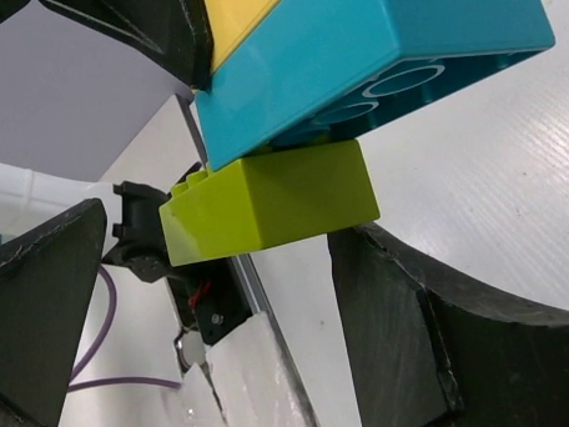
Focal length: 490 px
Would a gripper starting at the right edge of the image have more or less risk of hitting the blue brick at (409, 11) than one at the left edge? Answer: More.
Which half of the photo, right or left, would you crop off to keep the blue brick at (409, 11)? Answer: Left.
